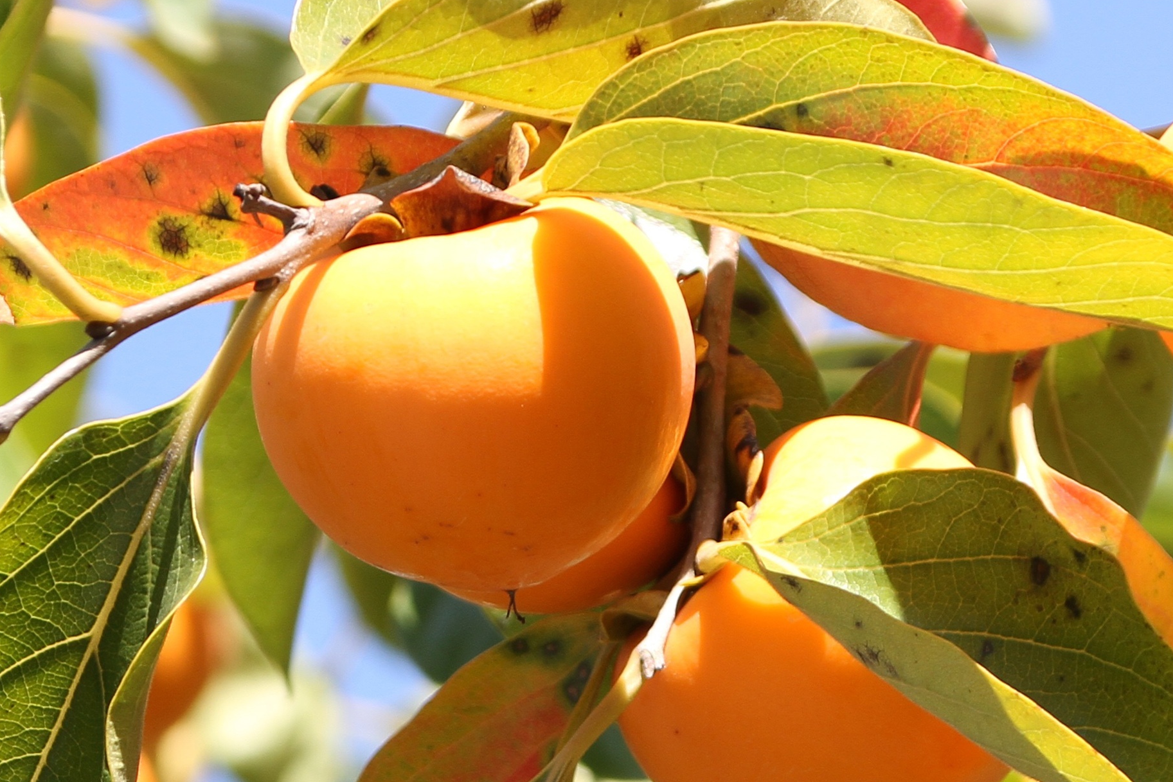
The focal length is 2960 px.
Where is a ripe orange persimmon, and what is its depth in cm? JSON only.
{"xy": [477, 396], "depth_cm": 44.2}
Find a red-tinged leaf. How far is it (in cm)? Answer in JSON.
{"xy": [181, 212], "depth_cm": 49.1}
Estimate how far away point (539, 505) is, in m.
0.452
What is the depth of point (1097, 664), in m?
0.451
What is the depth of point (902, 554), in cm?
44.7
